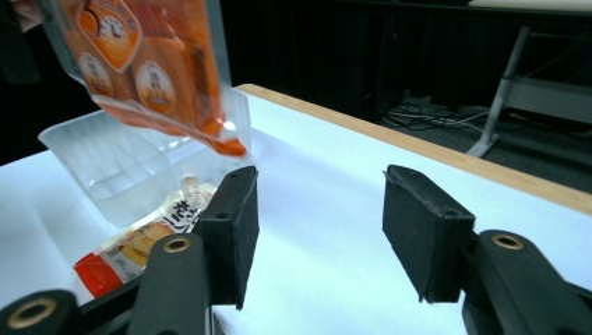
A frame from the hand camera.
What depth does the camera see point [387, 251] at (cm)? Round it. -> 31 cm
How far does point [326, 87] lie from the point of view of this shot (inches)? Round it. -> 71 in
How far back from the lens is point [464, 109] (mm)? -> 2011 mm
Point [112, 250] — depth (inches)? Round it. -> 12 in
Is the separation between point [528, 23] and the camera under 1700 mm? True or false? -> True
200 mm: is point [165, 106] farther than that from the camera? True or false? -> True
